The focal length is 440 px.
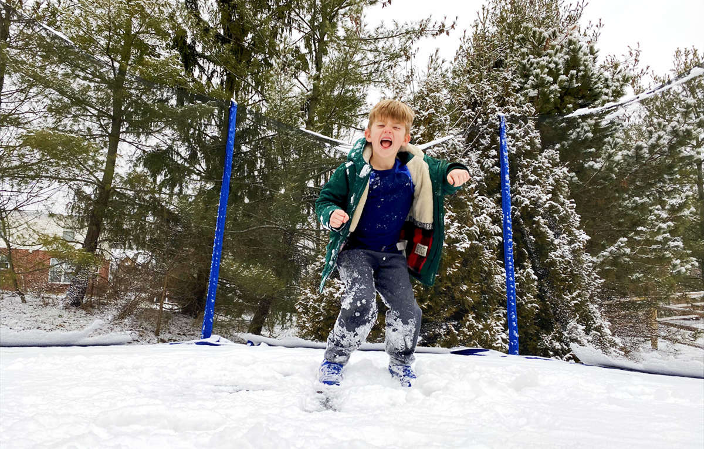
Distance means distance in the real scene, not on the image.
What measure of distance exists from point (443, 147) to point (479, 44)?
376 cm

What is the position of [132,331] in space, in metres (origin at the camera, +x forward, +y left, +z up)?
(2.87, 1.43, -0.70)

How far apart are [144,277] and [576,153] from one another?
11.9 ft

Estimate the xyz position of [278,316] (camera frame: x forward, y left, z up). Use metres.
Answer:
(3.35, 0.56, -0.70)

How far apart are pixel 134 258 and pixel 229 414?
2.10m

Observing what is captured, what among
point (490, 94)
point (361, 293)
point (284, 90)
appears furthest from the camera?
point (284, 90)

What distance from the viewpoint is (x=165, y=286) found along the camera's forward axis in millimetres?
2984

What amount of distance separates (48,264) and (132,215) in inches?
21.4

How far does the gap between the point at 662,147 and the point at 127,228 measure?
386 centimetres

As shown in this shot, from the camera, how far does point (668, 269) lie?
3105 mm

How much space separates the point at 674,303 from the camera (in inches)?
119

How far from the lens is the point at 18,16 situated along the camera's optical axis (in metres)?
2.65

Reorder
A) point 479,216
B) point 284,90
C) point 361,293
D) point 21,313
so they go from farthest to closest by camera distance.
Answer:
point 284,90 → point 479,216 → point 21,313 → point 361,293

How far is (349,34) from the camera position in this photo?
21.7 ft

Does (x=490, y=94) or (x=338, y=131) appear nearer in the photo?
(x=490, y=94)

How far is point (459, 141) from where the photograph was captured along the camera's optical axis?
13.7 feet

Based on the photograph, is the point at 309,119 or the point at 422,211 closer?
the point at 422,211

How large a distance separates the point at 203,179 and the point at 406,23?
4.84 meters

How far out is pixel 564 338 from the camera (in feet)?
13.1

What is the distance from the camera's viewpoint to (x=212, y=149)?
3.29 meters

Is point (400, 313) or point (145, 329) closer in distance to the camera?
point (400, 313)

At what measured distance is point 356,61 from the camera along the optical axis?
21.6 feet

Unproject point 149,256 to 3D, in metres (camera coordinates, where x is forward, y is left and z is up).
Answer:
(2.92, 1.35, -0.21)
